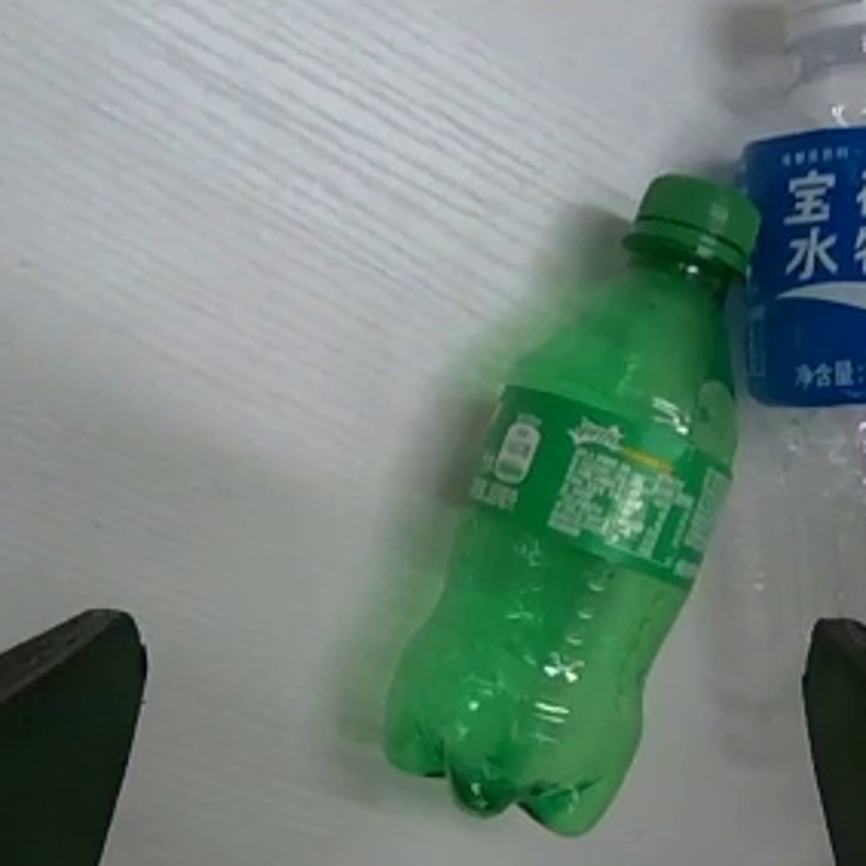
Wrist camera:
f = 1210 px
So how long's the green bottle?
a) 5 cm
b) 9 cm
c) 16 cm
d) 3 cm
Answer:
c
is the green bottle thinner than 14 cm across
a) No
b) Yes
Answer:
b
